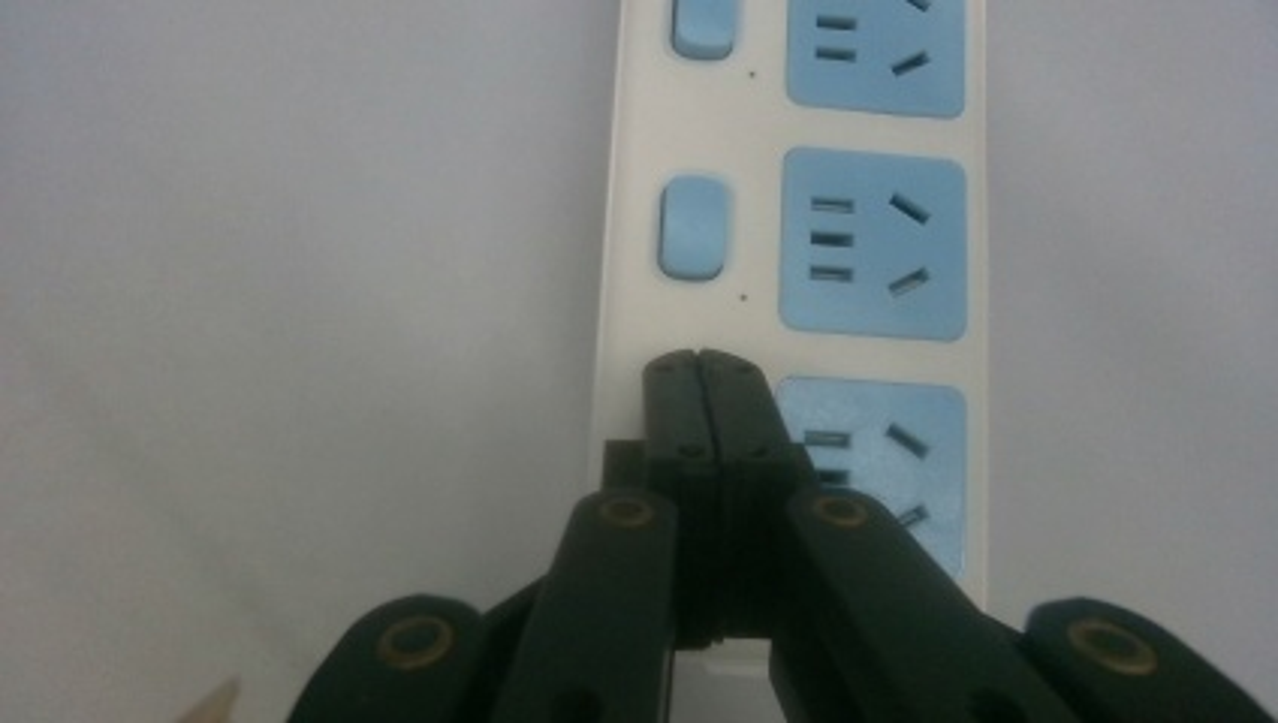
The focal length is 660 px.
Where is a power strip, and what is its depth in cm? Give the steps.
Pixel: (797, 251)
Edges: (601, 302), (987, 302)
Span in the image = 987 - 601 = 386 px
True span ≈ 7.0 cm
Distance = focal length * true span / span in the image = 660 * 7.0 / 386 = 12.0 cm
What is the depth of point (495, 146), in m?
0.146
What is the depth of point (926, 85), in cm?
12.3
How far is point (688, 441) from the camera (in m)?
0.079
